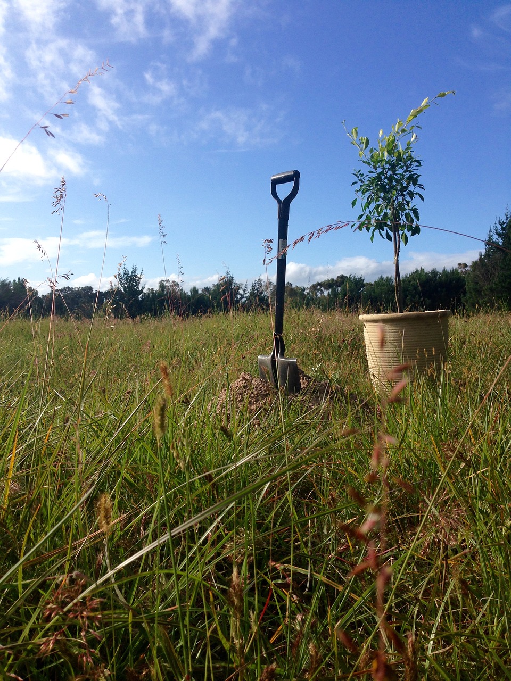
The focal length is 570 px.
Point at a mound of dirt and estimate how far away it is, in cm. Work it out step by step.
Location: (266, 395)
Edges: (208, 404), (340, 388)
Apparent size = √((340 - 208)² + (404 - 388)²) = 133 px
Actual size ≈ 47.3 cm
Depth = focal length · actual size / apparent size = 570 · 47.3 / 133 = 202.7 cm
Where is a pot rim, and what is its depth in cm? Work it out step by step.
Location: (404, 316)
Edges: (358, 318), (452, 313)
Apparent size = √((452 - 358)² + (318 - 313)²) = 94 px
Actual size ≈ 44.8 cm
Depth = focal length · actual size / apparent size = 570 · 44.8 / 94 = 271.7 cm
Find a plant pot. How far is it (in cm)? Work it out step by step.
Location: (405, 342)
Edges: (366, 352), (448, 333)
Apparent size = √((448 - 366)² + (352 - 333)²) = 84 px
Actual size ≈ 41.0 cm
Depth = focal length · actual size / apparent size = 570 · 41.0 / 84 = 278.2 cm
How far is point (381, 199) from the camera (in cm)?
338.1
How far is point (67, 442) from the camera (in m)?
1.423
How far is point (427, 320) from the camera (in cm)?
271.3
